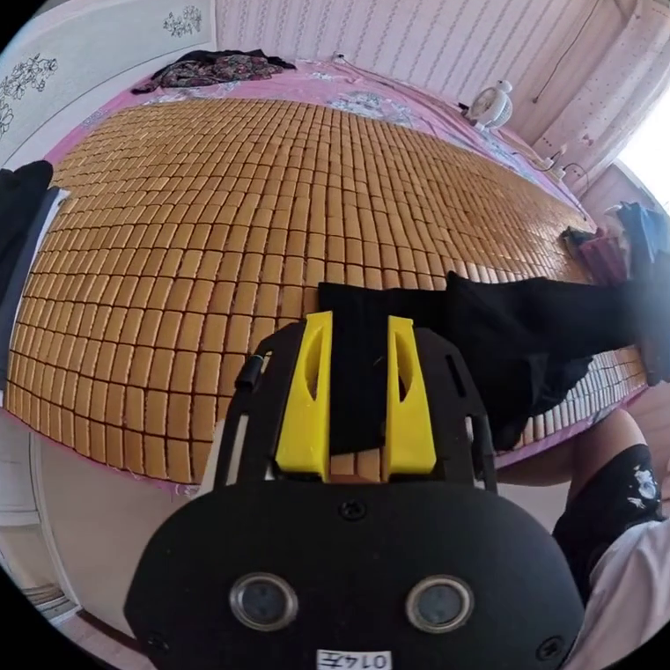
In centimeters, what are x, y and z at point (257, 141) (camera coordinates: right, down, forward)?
(-16.1, -36.6, 37.5)

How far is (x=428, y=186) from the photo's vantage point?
0.427 m

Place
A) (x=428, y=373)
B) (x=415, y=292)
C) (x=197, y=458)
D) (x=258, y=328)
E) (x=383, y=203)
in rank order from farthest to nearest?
(x=383, y=203)
(x=415, y=292)
(x=258, y=328)
(x=197, y=458)
(x=428, y=373)

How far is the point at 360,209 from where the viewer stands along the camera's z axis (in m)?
0.343

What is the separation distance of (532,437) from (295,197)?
0.469 meters

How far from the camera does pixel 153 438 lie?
0.180 m

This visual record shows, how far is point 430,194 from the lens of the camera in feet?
1.362

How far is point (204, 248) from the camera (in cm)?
26.2

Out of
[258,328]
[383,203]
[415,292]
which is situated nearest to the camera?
[258,328]

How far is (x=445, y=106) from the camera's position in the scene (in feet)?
2.841

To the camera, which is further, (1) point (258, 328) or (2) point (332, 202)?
(2) point (332, 202)

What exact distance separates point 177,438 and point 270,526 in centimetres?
19.3

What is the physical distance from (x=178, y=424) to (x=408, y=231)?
1.238 ft

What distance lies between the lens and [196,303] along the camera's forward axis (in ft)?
0.770

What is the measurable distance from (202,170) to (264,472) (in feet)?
1.469

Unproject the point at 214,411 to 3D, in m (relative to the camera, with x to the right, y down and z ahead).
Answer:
(-0.106, 0.068, 0.200)

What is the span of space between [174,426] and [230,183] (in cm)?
33.3

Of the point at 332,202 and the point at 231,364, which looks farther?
the point at 332,202

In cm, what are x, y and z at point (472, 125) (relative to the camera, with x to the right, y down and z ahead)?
(64.0, -100.1, 79.3)

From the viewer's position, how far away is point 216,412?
200 millimetres

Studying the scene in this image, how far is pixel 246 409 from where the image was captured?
78 millimetres

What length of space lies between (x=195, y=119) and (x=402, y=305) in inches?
25.77
